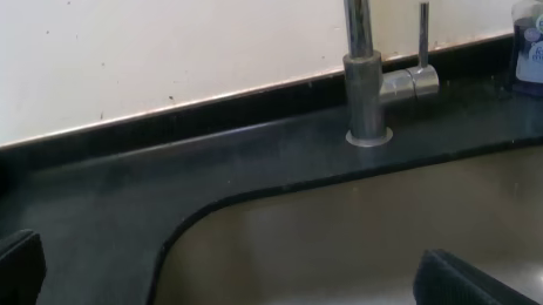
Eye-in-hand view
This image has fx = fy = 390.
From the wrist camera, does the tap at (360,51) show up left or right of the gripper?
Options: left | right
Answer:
right
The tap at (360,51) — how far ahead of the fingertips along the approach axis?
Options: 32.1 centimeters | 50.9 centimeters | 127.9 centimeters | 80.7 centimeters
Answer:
32.1 centimeters
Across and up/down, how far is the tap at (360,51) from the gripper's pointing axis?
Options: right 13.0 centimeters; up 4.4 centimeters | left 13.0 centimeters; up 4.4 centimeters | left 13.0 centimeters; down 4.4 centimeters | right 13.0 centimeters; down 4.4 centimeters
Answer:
right 13.0 centimeters; down 4.4 centimeters
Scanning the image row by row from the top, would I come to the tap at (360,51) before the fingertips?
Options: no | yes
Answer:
yes
